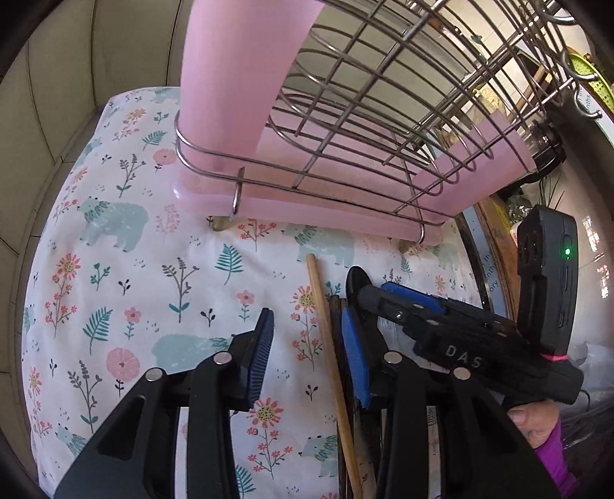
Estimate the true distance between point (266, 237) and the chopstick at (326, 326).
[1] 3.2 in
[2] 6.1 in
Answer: [1]
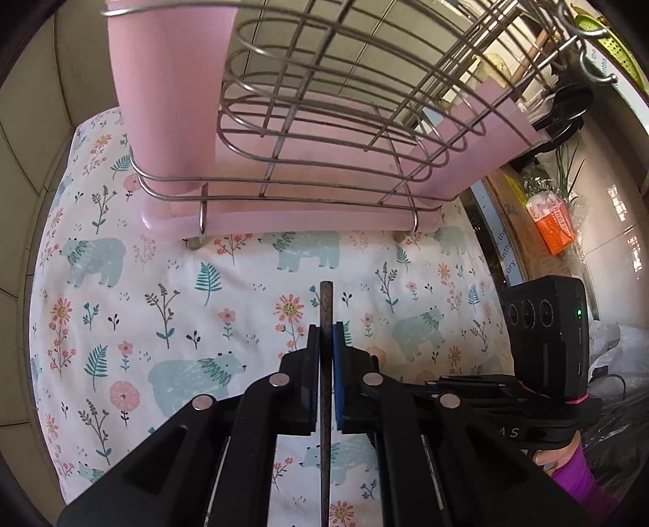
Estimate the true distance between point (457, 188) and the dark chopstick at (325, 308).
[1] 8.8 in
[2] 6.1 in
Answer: [2]
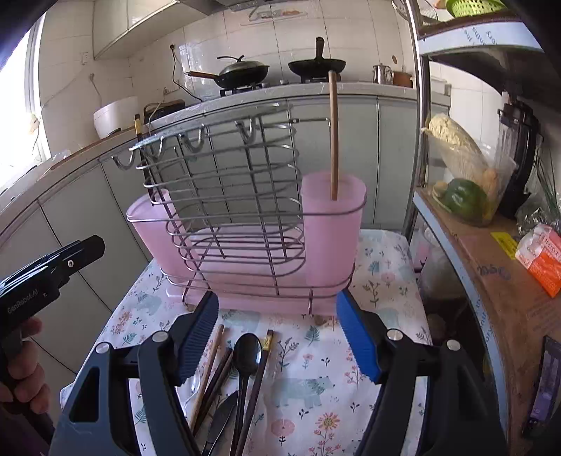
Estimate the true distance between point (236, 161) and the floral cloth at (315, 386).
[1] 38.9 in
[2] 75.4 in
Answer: [1]
